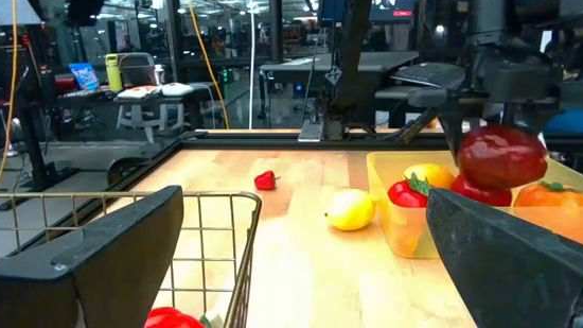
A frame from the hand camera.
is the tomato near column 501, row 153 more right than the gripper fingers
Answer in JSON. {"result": true}
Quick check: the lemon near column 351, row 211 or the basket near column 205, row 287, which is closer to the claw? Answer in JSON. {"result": "basket"}
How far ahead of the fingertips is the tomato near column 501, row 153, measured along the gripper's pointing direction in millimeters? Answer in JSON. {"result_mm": 240}
